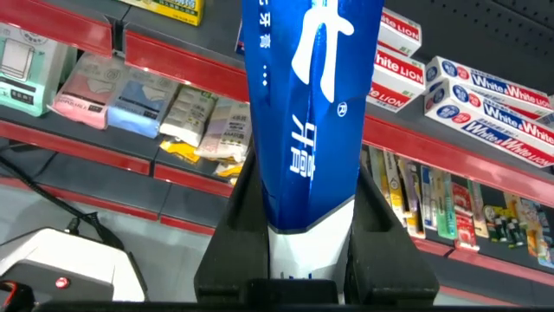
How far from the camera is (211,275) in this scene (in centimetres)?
6.8

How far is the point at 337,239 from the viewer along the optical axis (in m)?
0.076

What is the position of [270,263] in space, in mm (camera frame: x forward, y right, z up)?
(80, 0, -29)

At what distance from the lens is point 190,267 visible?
1029 millimetres

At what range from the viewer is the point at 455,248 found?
82.7cm

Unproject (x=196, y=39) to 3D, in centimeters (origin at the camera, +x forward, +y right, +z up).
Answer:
(33.7, -8.9, 14.0)

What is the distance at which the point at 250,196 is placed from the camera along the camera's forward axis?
3.53 inches

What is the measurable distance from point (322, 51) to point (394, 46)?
14.78 inches

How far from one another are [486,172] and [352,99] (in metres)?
0.460

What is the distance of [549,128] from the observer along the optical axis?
403 mm

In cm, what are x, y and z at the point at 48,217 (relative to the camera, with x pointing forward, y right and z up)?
(100.7, -77.4, -20.5)

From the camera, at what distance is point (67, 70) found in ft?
2.205

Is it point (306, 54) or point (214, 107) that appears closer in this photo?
point (306, 54)

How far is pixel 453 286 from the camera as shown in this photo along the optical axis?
3.768 feet

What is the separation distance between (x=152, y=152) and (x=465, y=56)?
0.684 m

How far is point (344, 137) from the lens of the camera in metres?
0.066

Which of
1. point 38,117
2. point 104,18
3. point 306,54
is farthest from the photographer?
point 38,117

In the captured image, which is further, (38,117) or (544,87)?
(38,117)

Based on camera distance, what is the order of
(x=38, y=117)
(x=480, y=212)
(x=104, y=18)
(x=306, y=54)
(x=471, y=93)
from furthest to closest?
(x=480, y=212)
(x=38, y=117)
(x=471, y=93)
(x=104, y=18)
(x=306, y=54)

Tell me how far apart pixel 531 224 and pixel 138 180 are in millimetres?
1326

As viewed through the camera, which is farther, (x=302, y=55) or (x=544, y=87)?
(x=544, y=87)

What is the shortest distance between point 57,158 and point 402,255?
119.1 centimetres

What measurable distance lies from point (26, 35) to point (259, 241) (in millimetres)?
783
